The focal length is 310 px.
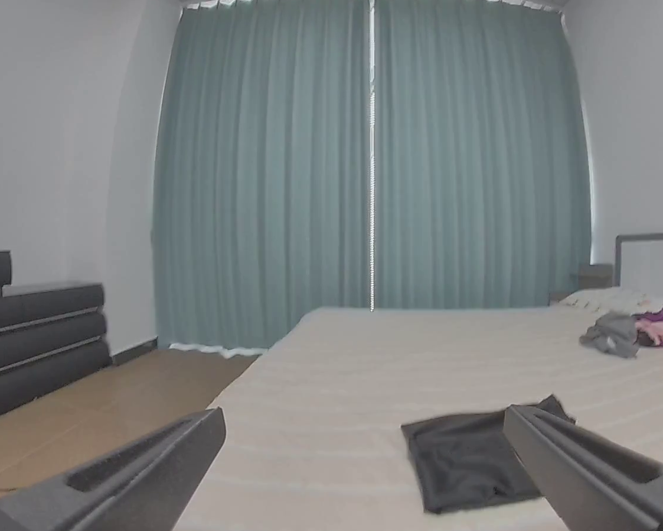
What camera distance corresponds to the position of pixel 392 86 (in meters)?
1.946

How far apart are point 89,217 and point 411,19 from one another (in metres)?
2.669

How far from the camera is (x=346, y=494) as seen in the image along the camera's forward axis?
337mm

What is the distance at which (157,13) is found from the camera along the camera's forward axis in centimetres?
182.0

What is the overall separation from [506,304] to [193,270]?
226.4cm

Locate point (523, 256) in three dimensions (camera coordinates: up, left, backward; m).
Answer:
(0.061, -1.352, -1.904)

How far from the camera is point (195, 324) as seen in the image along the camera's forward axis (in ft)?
7.245

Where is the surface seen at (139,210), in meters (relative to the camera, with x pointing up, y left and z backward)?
(0.386, 1.389, -2.011)

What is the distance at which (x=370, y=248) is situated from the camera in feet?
6.608

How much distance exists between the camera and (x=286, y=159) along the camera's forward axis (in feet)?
6.763

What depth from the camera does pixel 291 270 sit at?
6.874ft

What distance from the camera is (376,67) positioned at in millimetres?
1953

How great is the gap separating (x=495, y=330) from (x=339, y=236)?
119.8 cm

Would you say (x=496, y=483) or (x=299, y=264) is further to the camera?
(x=299, y=264)

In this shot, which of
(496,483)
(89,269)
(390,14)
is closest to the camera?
(496,483)

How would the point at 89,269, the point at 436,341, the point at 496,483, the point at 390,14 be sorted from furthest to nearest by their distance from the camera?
the point at 390,14 > the point at 89,269 > the point at 436,341 > the point at 496,483

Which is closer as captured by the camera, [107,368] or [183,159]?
[107,368]

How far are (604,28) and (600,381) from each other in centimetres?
247.9

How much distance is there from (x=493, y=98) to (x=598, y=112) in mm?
831

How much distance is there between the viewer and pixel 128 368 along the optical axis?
1.759 m

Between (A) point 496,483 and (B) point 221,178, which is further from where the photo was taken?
(B) point 221,178

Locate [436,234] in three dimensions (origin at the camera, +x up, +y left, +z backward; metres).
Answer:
(0.209, -0.699, -1.962)

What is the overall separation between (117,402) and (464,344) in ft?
5.317
